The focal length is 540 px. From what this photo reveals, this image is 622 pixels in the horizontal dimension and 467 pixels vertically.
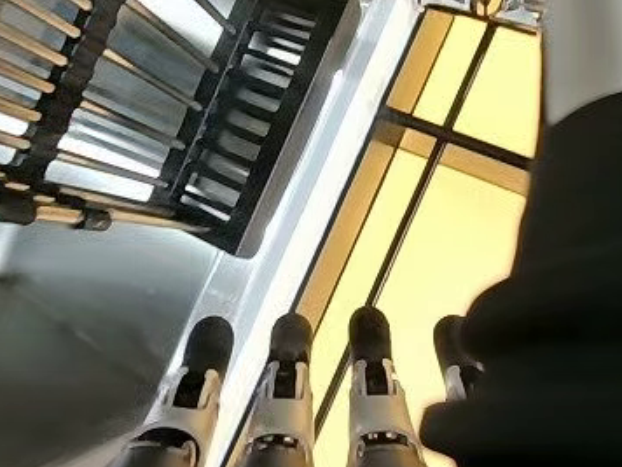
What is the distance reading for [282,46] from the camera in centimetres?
38.4

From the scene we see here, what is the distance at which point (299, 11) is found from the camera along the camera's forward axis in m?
0.380

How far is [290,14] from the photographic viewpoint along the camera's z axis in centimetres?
38.2

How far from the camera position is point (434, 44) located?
0.504 metres

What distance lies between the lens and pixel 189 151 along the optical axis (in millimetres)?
394

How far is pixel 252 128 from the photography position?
389 mm
